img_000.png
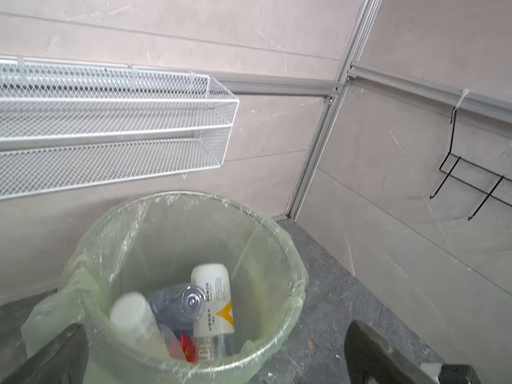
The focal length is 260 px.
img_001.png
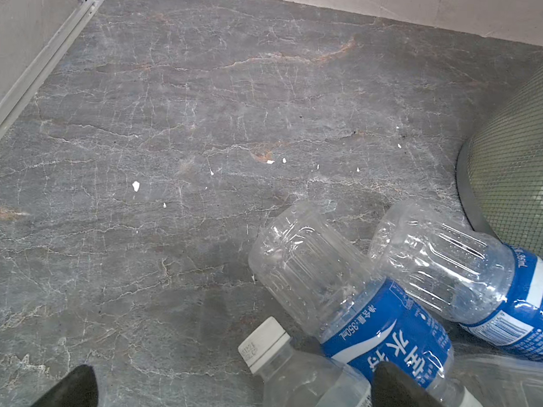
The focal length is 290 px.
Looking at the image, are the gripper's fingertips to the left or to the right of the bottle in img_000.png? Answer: Right
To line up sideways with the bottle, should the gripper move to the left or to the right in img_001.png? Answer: Right
